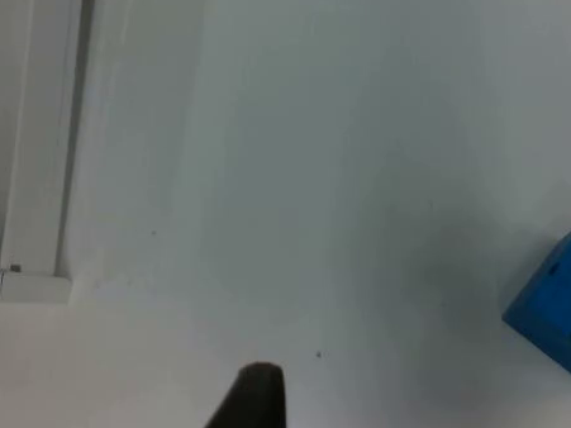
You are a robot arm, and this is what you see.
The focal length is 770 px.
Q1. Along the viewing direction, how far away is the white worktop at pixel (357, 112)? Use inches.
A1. 15.3 inches or so.

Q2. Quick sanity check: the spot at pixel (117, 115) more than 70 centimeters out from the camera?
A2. no

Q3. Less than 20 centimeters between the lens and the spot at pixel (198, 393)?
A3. no

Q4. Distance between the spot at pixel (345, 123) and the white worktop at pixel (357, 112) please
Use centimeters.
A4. Approximately 0.9 centimeters.

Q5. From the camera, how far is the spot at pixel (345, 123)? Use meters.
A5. About 0.388 meters.

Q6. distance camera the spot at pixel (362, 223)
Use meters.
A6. Roughly 0.374 meters from the viewpoint.

